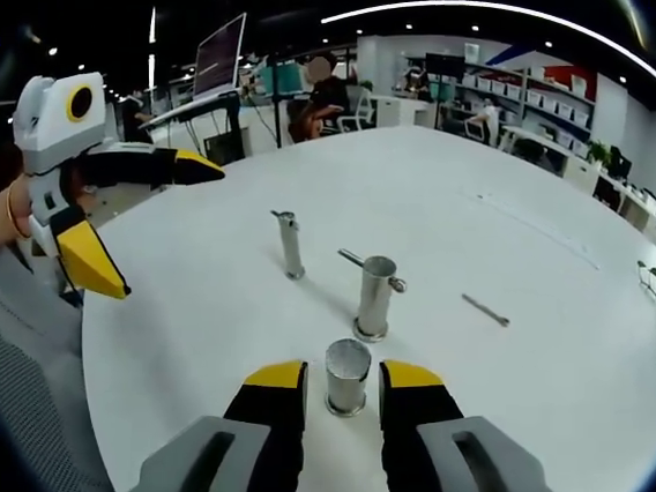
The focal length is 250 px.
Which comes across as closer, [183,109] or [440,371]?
[440,371]

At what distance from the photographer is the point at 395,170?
1.461 feet

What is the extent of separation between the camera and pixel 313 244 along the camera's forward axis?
26.1 centimetres

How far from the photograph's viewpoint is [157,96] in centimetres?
294.5

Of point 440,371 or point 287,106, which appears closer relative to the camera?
point 440,371

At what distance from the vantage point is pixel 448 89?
2994mm

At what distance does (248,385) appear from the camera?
8.1cm

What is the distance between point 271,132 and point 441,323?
6.902 ft

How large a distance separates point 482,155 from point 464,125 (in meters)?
3.492

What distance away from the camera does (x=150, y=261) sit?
245 mm

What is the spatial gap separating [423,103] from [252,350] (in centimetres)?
393.9

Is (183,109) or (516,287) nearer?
(516,287)

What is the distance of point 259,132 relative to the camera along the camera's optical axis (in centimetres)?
187.0

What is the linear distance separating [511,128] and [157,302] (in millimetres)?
3227

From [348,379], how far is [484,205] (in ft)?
1.218

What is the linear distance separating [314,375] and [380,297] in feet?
0.226

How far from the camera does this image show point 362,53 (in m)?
4.041

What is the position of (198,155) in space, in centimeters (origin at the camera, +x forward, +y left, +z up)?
(17.7, 11.0, 7.8)

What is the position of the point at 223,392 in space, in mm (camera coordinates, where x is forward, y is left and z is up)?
(133, 71, -98)

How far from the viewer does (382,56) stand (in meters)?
4.000

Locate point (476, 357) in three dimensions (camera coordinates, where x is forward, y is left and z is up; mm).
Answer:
(145, -111, -82)

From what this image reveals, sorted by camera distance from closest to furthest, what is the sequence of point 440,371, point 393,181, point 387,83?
point 440,371 < point 393,181 < point 387,83

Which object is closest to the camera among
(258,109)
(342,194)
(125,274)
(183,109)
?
(125,274)
